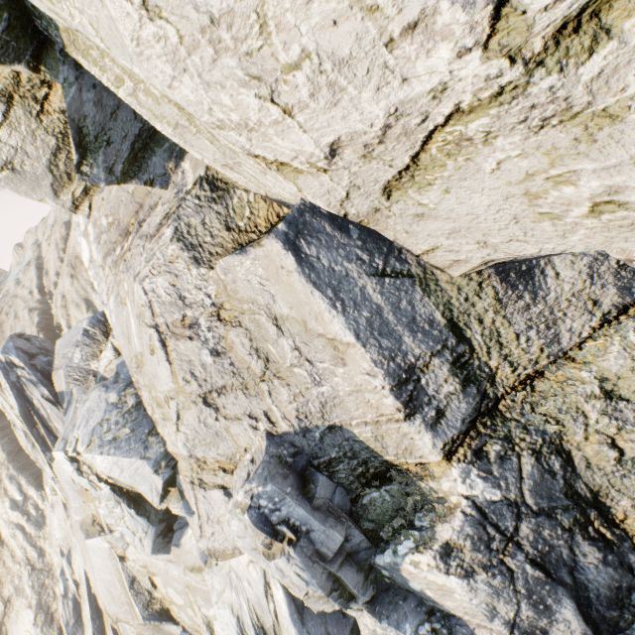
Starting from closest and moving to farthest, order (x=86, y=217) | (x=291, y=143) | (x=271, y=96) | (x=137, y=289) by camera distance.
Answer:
(x=271, y=96) < (x=291, y=143) < (x=137, y=289) < (x=86, y=217)

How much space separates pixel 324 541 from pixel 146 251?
805cm

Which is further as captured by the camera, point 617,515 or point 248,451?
point 248,451

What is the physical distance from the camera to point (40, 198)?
30.7 ft

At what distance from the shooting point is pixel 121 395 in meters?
11.0

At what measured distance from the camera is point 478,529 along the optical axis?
6004mm

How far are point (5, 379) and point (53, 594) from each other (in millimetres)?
14317

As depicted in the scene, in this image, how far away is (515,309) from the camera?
550 cm

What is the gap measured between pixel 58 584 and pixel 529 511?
82.2 ft

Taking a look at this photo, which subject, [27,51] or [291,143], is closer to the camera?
[291,143]

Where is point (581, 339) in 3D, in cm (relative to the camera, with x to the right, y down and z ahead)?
(447, 38, 537)

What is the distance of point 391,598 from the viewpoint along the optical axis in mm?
7309

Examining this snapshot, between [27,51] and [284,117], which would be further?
[27,51]

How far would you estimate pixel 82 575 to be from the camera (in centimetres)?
1659

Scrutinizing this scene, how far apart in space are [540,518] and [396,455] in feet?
9.13

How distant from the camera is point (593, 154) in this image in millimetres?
3014

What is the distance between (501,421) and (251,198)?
661 centimetres

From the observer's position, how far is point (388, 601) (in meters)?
7.28

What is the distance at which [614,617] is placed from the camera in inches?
241

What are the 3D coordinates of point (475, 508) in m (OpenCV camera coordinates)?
(2.97, 3.59, 5.96)

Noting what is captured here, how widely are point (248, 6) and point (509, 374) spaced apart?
6514 mm

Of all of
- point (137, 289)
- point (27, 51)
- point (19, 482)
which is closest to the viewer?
point (27, 51)

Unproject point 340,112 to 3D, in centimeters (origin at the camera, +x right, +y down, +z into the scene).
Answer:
(26, -233, 361)
